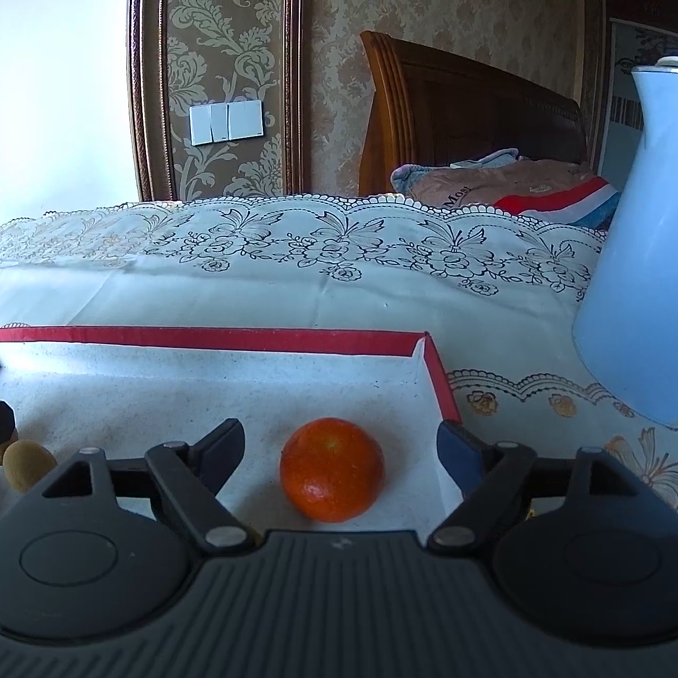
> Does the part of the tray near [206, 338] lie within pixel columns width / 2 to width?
no
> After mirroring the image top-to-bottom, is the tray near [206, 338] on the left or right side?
left
